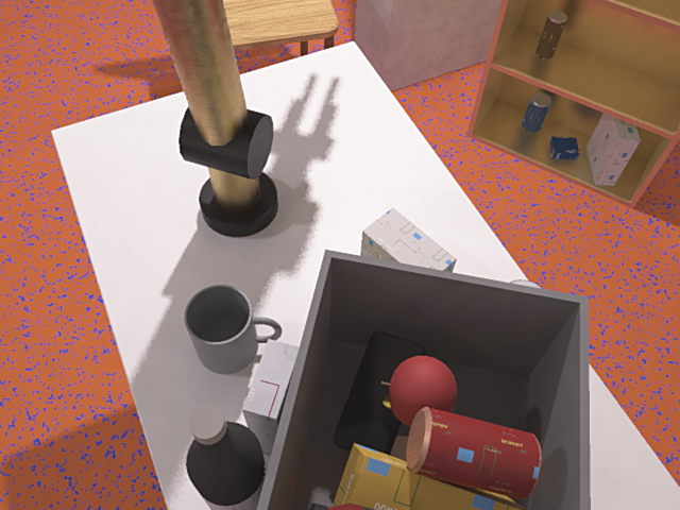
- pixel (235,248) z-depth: 39 inches
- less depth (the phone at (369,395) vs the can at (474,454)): the can
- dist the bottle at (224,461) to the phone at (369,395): 9 inches
